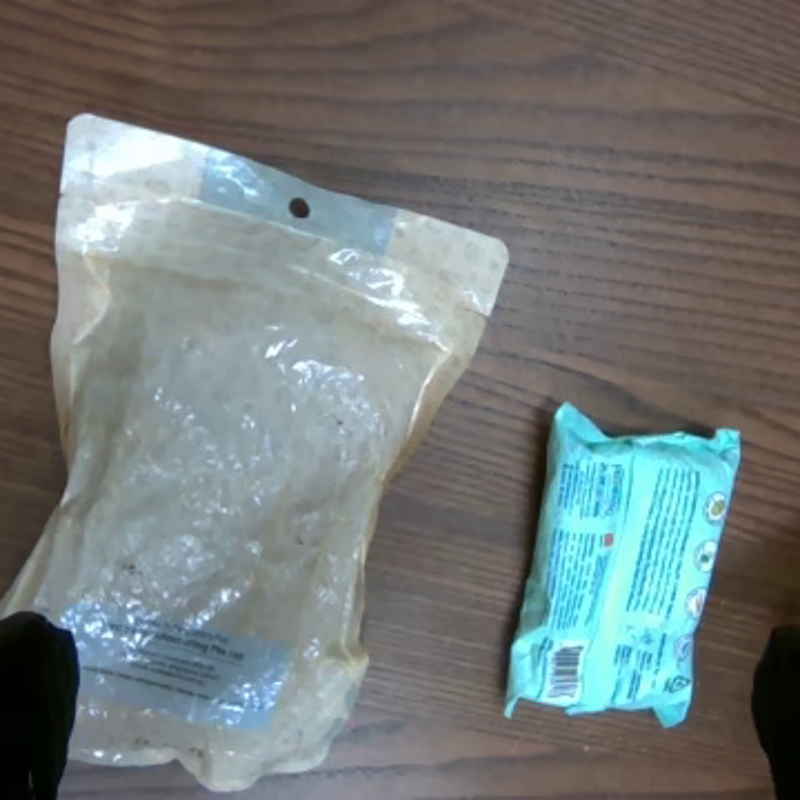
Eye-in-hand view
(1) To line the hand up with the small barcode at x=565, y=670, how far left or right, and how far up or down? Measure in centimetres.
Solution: right 6.4, down 15.1
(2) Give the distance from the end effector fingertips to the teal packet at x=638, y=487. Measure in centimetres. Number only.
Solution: 20.1
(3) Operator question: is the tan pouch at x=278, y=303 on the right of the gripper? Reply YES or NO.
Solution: NO.
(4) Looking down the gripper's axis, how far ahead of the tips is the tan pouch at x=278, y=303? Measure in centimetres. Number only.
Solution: 16.9
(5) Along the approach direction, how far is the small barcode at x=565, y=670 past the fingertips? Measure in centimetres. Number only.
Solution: 14.1
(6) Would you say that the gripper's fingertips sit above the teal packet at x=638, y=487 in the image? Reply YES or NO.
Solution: NO.
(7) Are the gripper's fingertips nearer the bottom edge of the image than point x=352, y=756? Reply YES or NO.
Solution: NO.
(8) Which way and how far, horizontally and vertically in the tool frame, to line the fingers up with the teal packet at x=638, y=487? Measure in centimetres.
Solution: right 8.9, down 7.8
